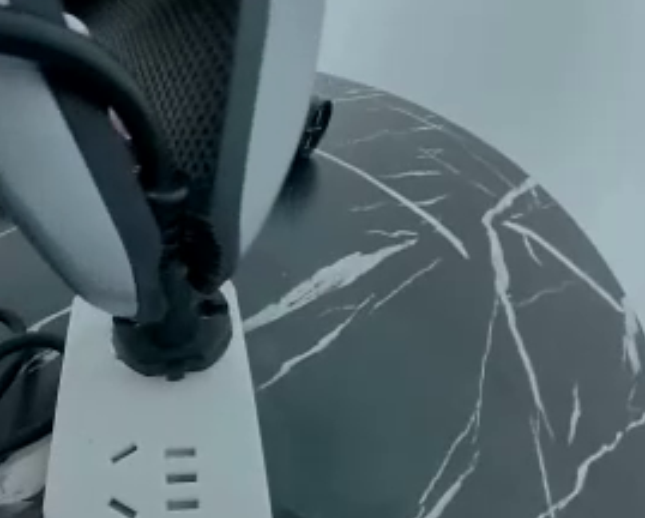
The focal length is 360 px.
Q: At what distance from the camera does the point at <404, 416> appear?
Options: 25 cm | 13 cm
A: 13 cm
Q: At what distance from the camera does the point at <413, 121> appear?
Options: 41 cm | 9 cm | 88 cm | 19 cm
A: 41 cm
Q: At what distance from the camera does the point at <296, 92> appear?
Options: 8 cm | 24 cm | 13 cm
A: 8 cm
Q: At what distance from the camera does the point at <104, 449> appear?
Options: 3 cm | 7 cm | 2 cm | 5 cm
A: 7 cm
